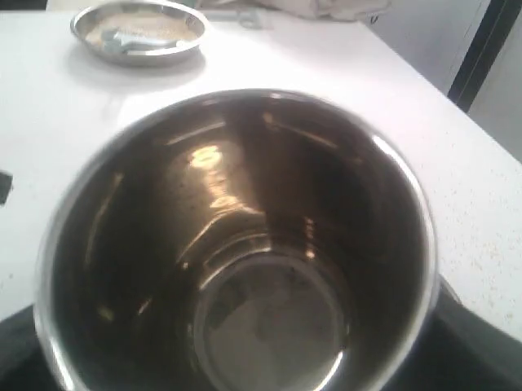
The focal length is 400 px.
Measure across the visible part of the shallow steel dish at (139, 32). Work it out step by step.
True size: about 21.4 cm
Edge pixels: (72, 33), (205, 33)
Apparent size = 205 - 72 = 133 px
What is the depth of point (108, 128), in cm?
54.5
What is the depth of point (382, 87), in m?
0.696
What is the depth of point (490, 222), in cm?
47.7
